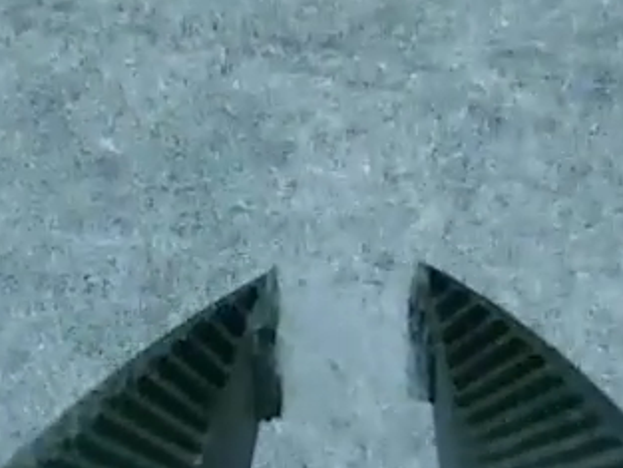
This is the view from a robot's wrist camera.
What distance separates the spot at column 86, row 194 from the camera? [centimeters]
21.6 cm
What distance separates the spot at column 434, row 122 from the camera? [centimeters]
19.6 cm
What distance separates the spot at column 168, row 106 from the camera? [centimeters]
21.4 cm
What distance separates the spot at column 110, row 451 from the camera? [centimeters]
9.8 cm
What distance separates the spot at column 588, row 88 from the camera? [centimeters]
18.8 cm
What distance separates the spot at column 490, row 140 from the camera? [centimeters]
19.2 cm
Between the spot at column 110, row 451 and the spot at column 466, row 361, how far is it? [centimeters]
4.3 cm
